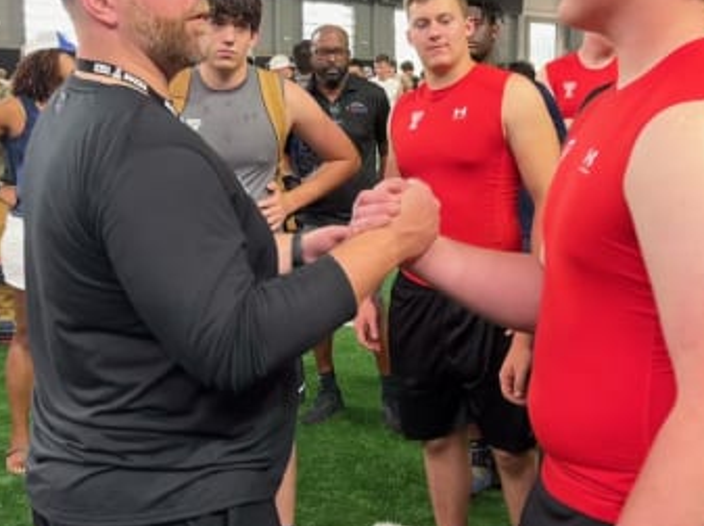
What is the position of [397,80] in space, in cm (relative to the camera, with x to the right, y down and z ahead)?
(69, -276, 1497)

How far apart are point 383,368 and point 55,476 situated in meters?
3.30

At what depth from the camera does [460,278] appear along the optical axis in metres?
1.85

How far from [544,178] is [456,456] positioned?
98 cm

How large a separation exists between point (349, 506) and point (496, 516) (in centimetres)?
62

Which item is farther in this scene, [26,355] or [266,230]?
[26,355]

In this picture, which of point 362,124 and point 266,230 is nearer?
point 266,230

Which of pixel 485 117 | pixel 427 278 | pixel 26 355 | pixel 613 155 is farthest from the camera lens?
pixel 26 355

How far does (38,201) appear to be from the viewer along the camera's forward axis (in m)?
1.69

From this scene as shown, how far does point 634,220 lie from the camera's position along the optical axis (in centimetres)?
121

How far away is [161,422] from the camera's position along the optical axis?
5.51 feet

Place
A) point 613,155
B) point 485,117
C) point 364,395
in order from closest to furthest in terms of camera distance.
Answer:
point 613,155 → point 485,117 → point 364,395

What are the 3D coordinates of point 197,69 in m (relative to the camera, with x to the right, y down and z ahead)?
(-0.58, -0.73, 3.74)

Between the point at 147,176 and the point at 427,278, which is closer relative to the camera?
the point at 147,176

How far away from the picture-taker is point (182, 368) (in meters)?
1.64

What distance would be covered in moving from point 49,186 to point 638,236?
3.16 ft

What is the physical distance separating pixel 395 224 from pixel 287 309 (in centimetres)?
30

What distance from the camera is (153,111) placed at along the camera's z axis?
1.63 meters

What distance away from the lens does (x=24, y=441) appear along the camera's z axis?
462 cm

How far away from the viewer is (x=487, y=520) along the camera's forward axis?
4.15 metres

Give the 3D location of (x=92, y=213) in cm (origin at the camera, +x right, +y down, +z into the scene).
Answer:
(-41, -8, 156)

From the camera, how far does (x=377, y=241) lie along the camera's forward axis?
5.61ft

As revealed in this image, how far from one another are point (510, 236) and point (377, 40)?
24794 millimetres
